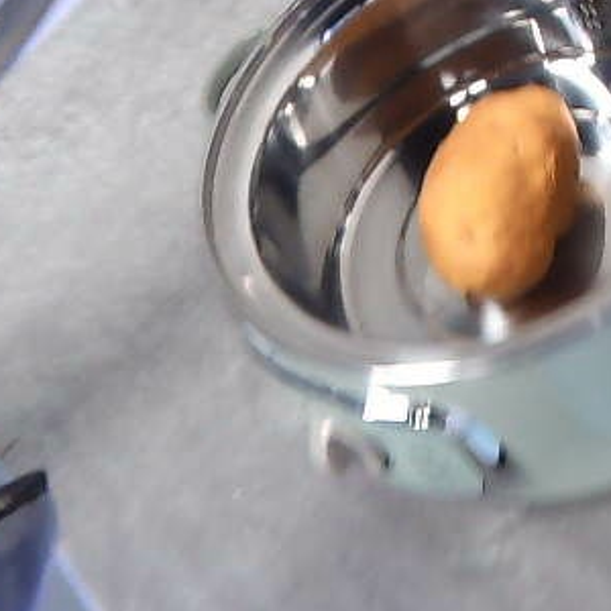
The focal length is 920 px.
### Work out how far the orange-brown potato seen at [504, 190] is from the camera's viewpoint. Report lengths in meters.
0.366

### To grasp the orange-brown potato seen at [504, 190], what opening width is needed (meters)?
0.064

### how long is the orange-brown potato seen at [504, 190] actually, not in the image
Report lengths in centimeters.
9.3

